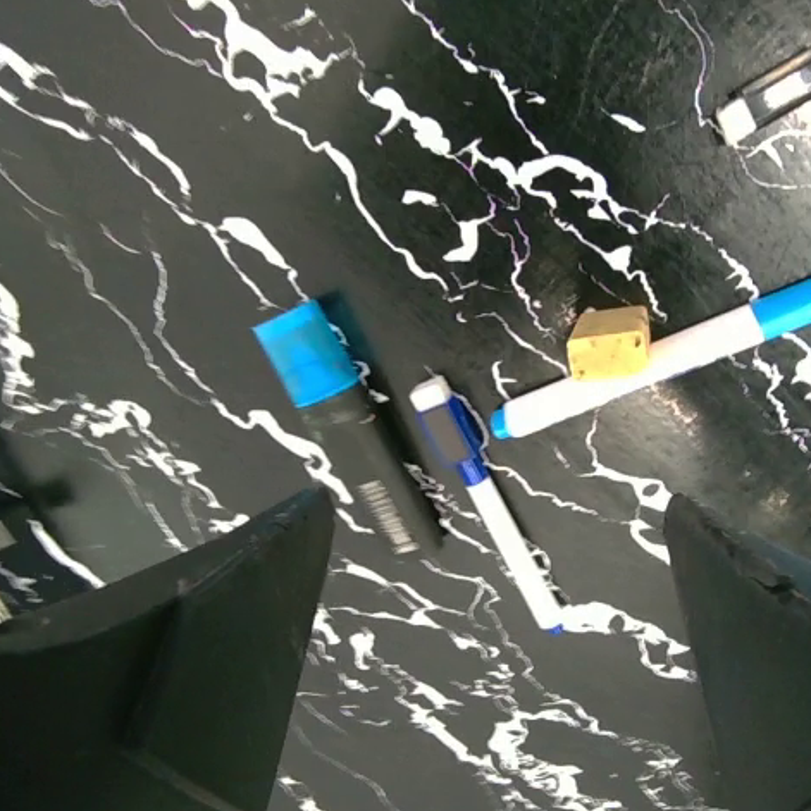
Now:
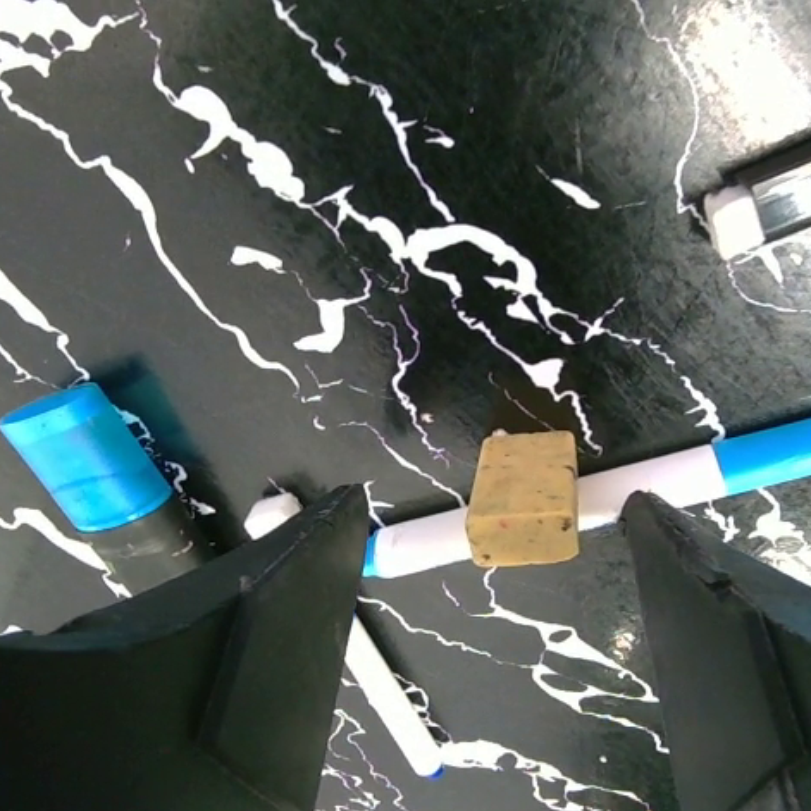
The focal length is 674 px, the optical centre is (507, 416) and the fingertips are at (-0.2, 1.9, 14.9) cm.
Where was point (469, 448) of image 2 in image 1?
[568, 325]
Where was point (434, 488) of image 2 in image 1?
[545, 362]
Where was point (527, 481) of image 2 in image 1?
[610, 325]
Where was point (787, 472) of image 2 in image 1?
[810, 317]
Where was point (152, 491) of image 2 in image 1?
[346, 374]
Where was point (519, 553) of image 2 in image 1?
[605, 368]
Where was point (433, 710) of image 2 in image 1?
[554, 572]
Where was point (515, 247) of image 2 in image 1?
[590, 166]
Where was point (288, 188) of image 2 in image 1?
[439, 146]
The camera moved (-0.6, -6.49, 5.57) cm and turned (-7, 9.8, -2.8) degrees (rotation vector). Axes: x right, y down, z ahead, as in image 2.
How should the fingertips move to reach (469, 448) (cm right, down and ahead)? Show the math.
Same point in image 1: (568, 325)
Lens distortion: small
With the camera's turn undone = (568, 325) rotated by (7, -9.8, 2.8) degrees = (459, 240)
Parallax in y = 240 - 448 = -208 px
Pixels from centre = 240 - 416 = -176 px
Depth = (focal length · move down - pixels from centre · move ahead) / parallax = (674 · (-6.49) - (-176) · 5.57) / (-208) = (-4374.26 - (-980.32)) / (-208) = -3393.94 / (-208) = 16.3 cm
Right of the camera = (x - centre x) · depth / focal length = (469 - 507) · 16.3 / 674 = -0.9 cm
Down from the camera = (y - centre y) · depth / focal length = (448 - 416) · 16.3 / 674 = 0.8 cm
From the fingertips = (right, down, depth) - fingertips = (-0.9, 0.8, 16.3) - (-0.2, 1.9, 14.9) = (-0.7, -1.1, 1.4) cm
Between the fingers? no
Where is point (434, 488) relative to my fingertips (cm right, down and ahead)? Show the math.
Same point in image 1: (545, 362)
Lens distortion: small
With the camera's turn undone = (545, 362) rotated by (7, -9.8, 2.8) degrees = (434, 276)
Parallax in y = 276 - 488 = -212 px
Pixels from centre = 276 - 416 = -140 px
Depth = (focal length · move down - pixels from centre · move ahead) / parallax = (674 · (-6.49) - (-140) · 5.57) / (-212) = (-4374.26 - (-779.8)) / (-212) = -3594.46 / (-212) = 17.0 cm
Right of the camera = (x - centre x) · depth / focal length = (434 - 507) · 17.0 / 674 = -1.8 cm
Down from the camera = (y - centre y) · depth / focal length = (488 - 416) · 17.0 / 674 = 1.8 cm
From the fingertips = (right, down, depth) - fingertips = (-1.8, 1.8, 17.0) - (-0.2, 1.9, 14.9) = (-1.6, -0.1, 2.1) cm
Between the fingers? maybe
